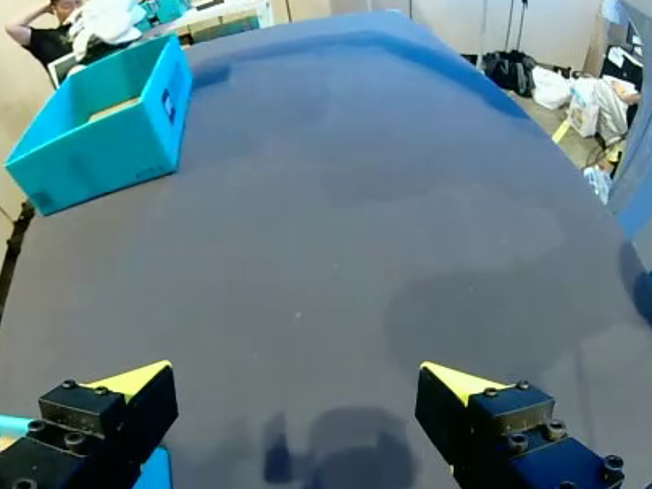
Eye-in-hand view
**How far is the surface at [349, 87] from the surface at [444, 102] in cm? Digits only.**
18.5

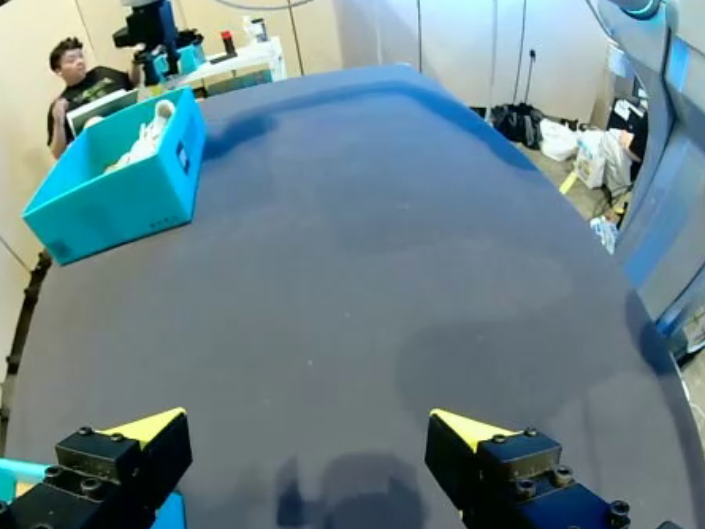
**How far is the surface at [507, 48] from the surface at [507, 41] in cm? Digits only.**
5.2

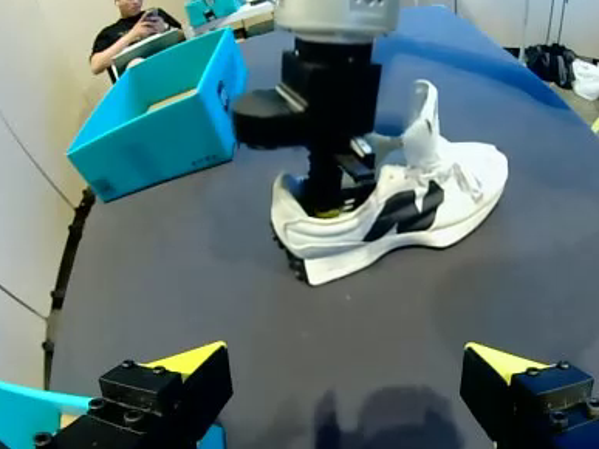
**How far is the surface at [510, 260] from the surface at [163, 355] in cm? Digits only.**
42.4

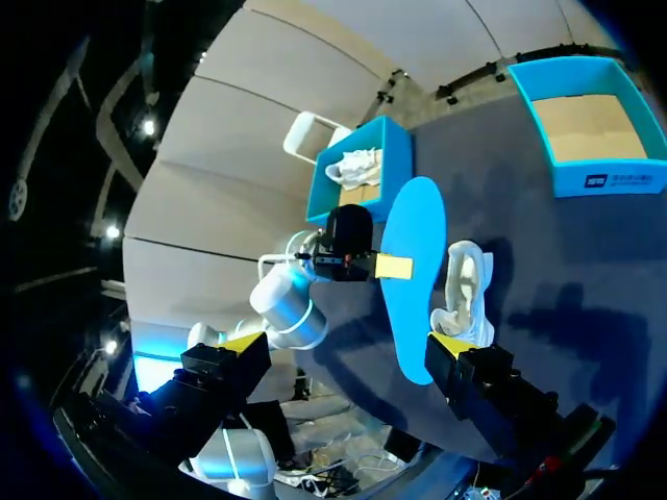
**How far is the surface at [459, 246] from the surface at [261, 211] in cm? Digits only.**
174.3

